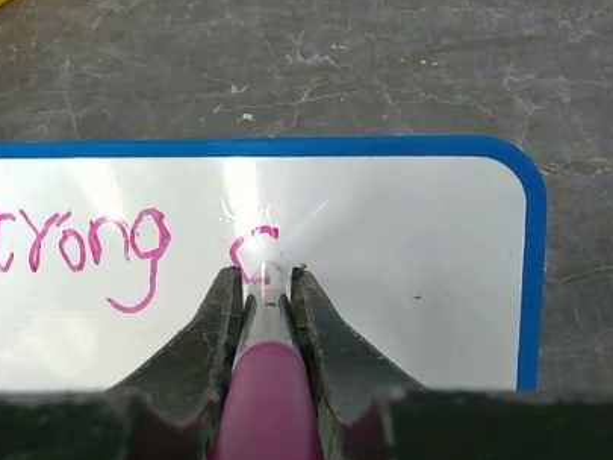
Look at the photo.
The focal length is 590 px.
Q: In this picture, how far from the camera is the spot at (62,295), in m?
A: Looks like 0.238 m.
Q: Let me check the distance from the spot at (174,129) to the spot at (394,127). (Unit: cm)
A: Best guess: 14.7 cm.
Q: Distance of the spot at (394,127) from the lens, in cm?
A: Its depth is about 36.2 cm.
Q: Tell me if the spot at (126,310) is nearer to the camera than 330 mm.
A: yes
